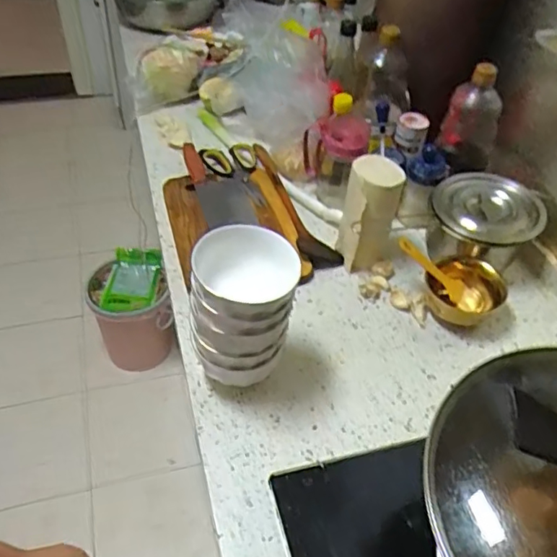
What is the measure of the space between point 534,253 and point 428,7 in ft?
1.59

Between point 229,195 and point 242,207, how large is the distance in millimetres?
32

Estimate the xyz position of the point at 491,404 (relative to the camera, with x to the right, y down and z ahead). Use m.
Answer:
(0.226, 0.134, 0.596)

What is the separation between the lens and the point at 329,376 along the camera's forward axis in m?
0.77

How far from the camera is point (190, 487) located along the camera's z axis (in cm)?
143.0

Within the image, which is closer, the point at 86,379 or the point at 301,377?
the point at 301,377

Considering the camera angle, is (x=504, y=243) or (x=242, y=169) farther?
(x=242, y=169)

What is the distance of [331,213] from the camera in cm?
98.7

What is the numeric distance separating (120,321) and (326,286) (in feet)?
2.81

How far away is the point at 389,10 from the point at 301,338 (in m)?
0.67

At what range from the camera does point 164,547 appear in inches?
52.70

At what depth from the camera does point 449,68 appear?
3.249 ft

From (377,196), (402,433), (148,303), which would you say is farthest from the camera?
(148,303)

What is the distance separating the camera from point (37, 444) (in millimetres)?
1523

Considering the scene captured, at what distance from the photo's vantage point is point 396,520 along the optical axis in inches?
24.16

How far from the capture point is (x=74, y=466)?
4.895 feet

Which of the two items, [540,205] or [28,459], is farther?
[28,459]

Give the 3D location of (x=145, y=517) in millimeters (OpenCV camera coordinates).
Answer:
(-328, 589, 1385)

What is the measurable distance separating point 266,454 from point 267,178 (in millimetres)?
533

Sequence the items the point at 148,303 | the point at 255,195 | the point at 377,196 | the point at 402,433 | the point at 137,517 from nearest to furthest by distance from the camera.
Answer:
the point at 402,433, the point at 377,196, the point at 255,195, the point at 137,517, the point at 148,303

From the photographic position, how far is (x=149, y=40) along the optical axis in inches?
60.64

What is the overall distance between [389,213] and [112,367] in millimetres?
1106

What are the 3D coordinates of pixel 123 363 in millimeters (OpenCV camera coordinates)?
(-452, 248, 1643)
